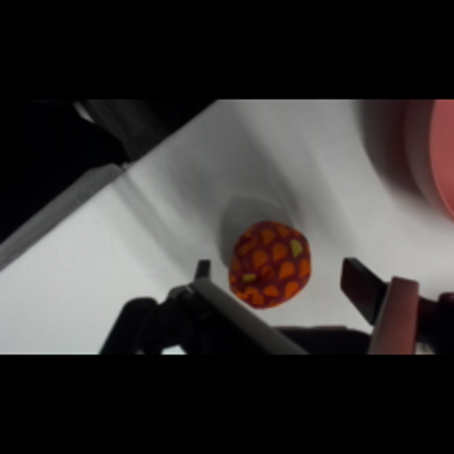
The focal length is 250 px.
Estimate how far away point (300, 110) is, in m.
0.186
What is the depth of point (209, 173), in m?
0.204
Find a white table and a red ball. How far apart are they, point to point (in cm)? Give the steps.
White table: pixel (153, 234), depth: about 22.3 cm
Red ball: pixel (270, 264), depth: about 17.4 cm
Difference in the image plane: about 10.0 cm
Depth difference = 22.3 - 17.4 = 4.9 cm
Total distance = sqrt(difference in the image plane^2 + depth difference^2) = sqrt(10.0^2 + 4.9^2) = 11.1 cm
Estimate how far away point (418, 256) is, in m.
0.216
